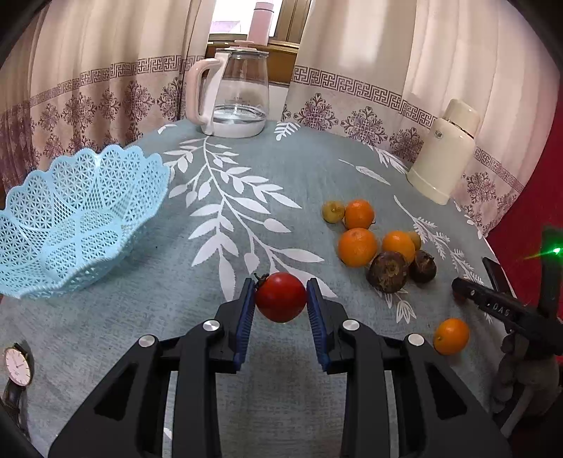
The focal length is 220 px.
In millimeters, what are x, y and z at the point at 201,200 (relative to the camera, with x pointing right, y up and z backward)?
(-89, 35, -235)

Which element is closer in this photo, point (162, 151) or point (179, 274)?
point (179, 274)

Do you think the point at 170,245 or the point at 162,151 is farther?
the point at 162,151

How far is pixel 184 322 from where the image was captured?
0.13 m

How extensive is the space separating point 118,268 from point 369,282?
0.23m

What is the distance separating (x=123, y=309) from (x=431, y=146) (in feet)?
1.86

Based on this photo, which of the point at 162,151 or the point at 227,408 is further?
the point at 162,151

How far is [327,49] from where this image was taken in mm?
415

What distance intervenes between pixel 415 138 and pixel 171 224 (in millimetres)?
722

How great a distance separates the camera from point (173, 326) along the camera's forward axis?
127 millimetres

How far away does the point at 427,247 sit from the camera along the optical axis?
0.839 ft

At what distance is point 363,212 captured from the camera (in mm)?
233

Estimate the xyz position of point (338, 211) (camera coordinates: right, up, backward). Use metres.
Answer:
(0.068, 0.022, -0.242)

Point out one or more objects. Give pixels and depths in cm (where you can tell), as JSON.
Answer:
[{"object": "cherry tomato", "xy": [280, 297], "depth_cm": 10.8}, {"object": "grey leaf-print tablecloth", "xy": [267, 176], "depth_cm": 29.8}, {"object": "blue lattice basket", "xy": [76, 215]}]

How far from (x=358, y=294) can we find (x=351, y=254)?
3.8 centimetres

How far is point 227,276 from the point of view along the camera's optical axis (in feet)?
0.56

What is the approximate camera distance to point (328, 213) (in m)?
0.24

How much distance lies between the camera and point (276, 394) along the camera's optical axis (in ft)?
0.35
